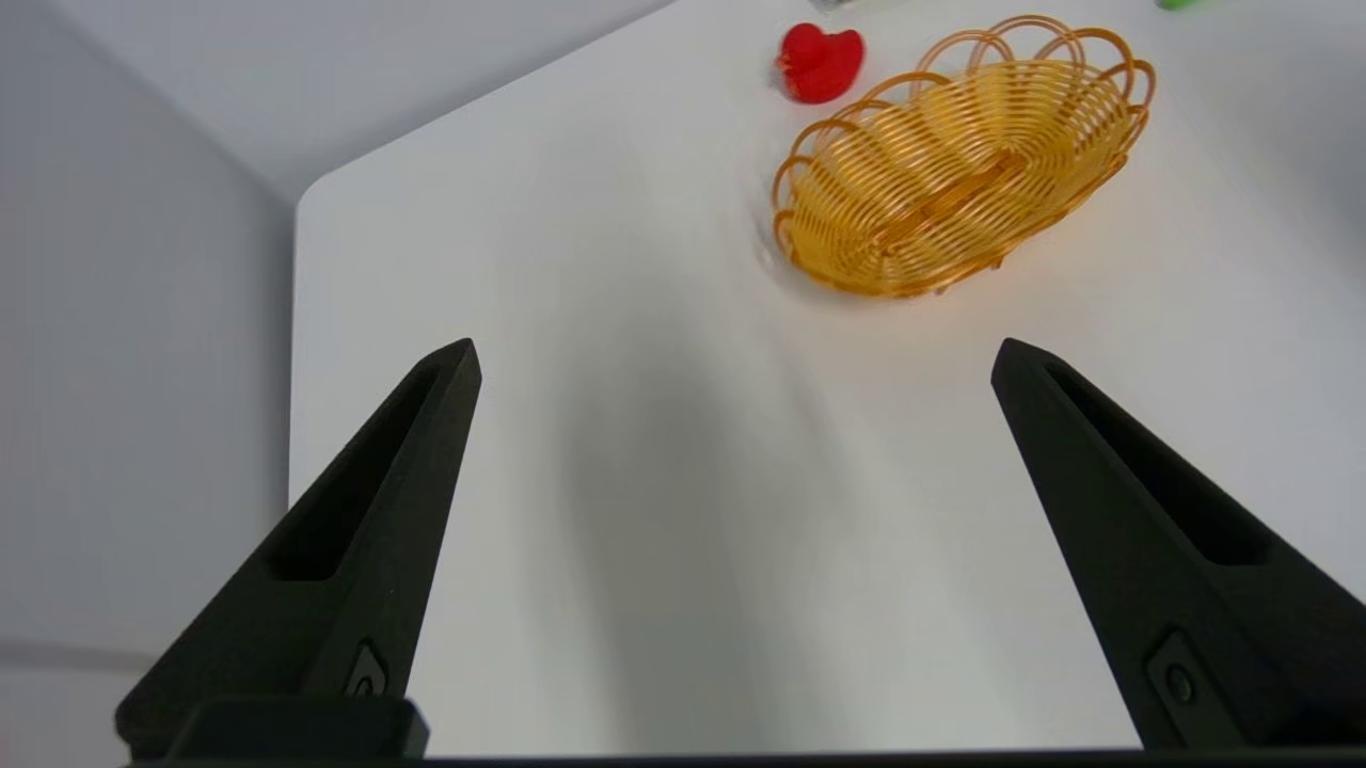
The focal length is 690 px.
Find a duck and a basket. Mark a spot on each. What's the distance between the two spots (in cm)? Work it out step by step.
Duck: pixel (819, 62), depth ~ 39.9 cm
Basket: pixel (959, 160), depth ~ 35.2 cm
Difference across the image ~ 9.7 cm
Depth difference = 39.9 - 35.2 = 4.7 cm
Total distance = sqrt(difference across the image**2 + depth difference**2) = sqrt(9.7**2 + 4.7**2) = 10.8 cm
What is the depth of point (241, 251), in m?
0.483
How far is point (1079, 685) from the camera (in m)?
0.258
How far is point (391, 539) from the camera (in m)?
0.082
